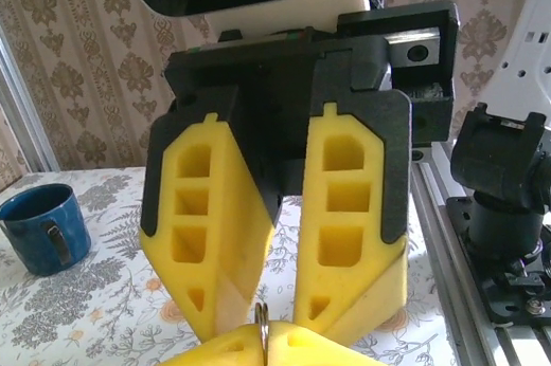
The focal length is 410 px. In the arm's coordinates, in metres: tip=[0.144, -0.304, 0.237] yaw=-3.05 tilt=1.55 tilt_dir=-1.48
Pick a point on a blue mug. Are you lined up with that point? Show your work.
Blue mug: pixel (41, 223)
Where the gripper would land, going straight down: below the picture
Gap right in the picture ≈ -0.272 m
Gap up in the picture ≈ 0.327 m
Picture right, in the arm's axes = (cos(yaw), sin(yaw)) = (cos(-3.05), sin(-3.05)) = (-0.996, -0.091)
Picture up, in the arm's axes = (-sin(yaw), cos(yaw)) = (0.091, -0.996)
Move = gap right * picture right + gap up * picture up = -0.272 * (-0.996, -0.091) + 0.327 * (0.091, -0.996) = (0.301, -0.301) m
Target = tip + move = (0.144, -0.304) + (0.301, -0.301) = (0.445, -0.605) m
Distance to move = sqrt(0.301^2 + (-0.301)^2) = 0.426 m
Lined up (within 0.02 m)? 0.426 >= 0.02, so no
